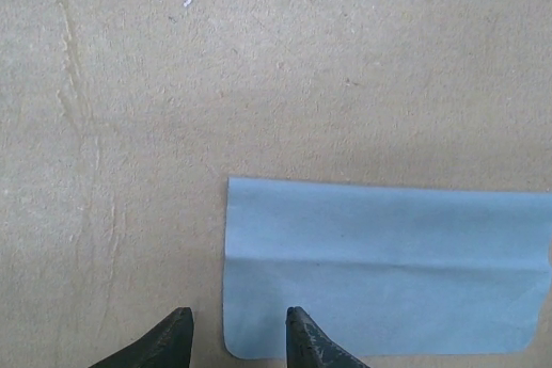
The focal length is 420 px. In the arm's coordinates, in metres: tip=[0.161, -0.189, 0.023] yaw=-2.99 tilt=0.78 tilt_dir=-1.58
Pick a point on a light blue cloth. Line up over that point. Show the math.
Light blue cloth: at (401, 270)
Going straight down, the gripper lands at: (235, 310)
Error right in the picture ≈ 0.067 m
Error up in the picture ≈ 0.014 m
Picture right, in the arm's axes = (cos(yaw), sin(yaw)) = (cos(-2.99), sin(-2.99)) = (-0.989, -0.151)
Picture up, in the arm's axes = (-sin(yaw), cos(yaw)) = (0.151, -0.989)
Move = error right × picture right + error up × picture up = 0.067 × (-0.989, -0.151) + 0.014 × (0.151, -0.989) = (-0.064, -0.024) m
New position = tip + move = (0.161, -0.189) + (-0.064, -0.024) = (0.097, -0.213) m
Length of the move = √((-0.064)² + (-0.024)²) = 0.068 m
Lined up before moving (within 0.02 m)? 0.068 ≥ 0.02, so no
